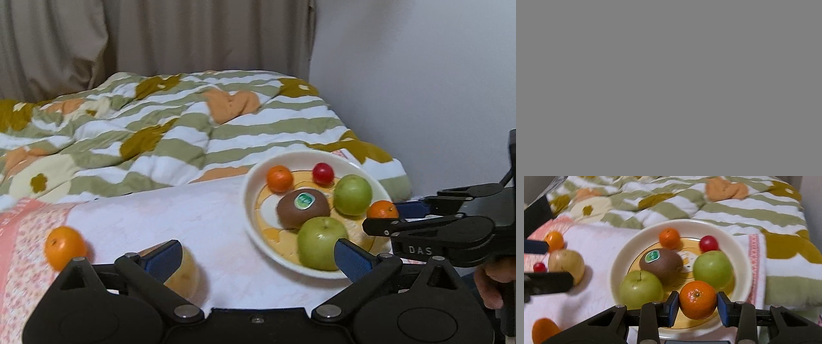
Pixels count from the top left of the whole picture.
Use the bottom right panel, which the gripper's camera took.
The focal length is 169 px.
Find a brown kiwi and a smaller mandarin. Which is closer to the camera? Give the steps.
Brown kiwi: pixel (661, 263), depth ≈ 21.0 cm
Smaller mandarin: pixel (669, 238), depth ≈ 26.5 cm
Compare the depths: 21.0 < 26.5
Closer: brown kiwi
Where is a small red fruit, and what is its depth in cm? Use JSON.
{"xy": [708, 244], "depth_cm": 25.8}
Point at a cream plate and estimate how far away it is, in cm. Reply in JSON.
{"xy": [737, 248], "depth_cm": 24.7}
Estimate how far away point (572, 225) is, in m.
0.367
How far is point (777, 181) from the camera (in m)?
0.877
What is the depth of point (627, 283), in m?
0.184
